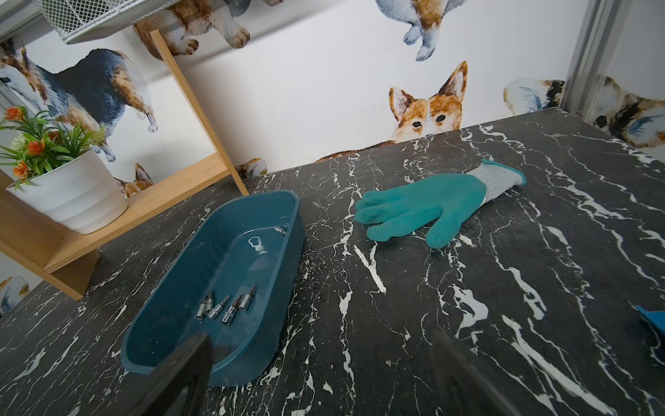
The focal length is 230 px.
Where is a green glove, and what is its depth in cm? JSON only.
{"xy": [446, 197], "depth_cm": 31.9}
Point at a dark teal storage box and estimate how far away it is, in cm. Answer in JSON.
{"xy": [222, 262], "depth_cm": 38.1}
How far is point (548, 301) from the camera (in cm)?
21.3
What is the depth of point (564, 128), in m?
0.38
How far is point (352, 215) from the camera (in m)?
0.38
